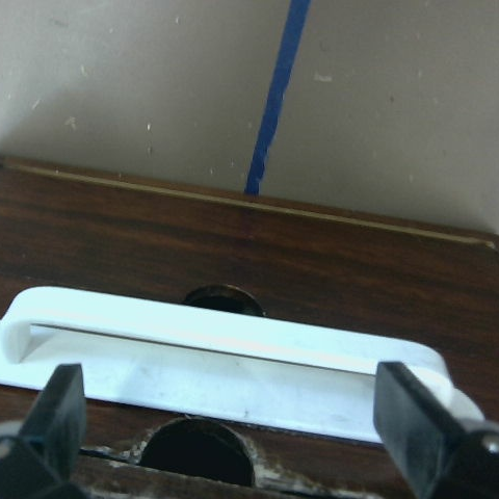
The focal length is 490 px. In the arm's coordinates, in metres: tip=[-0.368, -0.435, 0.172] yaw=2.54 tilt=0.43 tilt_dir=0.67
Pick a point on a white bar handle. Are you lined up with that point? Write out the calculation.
White bar handle: at (217, 335)
Going straight down, the gripper lands at: (233, 333)
Offset right in the picture ≈ -0.005 m
Offset up in the picture ≈ -0.001 m
Picture right, in the arm's axes = (cos(yaw), sin(yaw)) = (cos(2.54), sin(2.54)) = (-0.824, 0.566)
Picture up, in the arm's axes = (-sin(yaw), cos(yaw)) = (-0.566, -0.824)
Move = offset right * picture right + offset up * picture up = -0.005 * (-0.824, 0.566) + (-0.001) * (-0.566, -0.824) = (0.005, -0.002) m
Target = tip + move = (-0.368, -0.435) + (0.005, -0.002) = (-0.363, -0.437) m
Distance to move = sqrt(0.005^2 + (-0.002)^2) = 0.005 m
Lined up (within 0.02 m)? 0.005 < 0.02, so yes
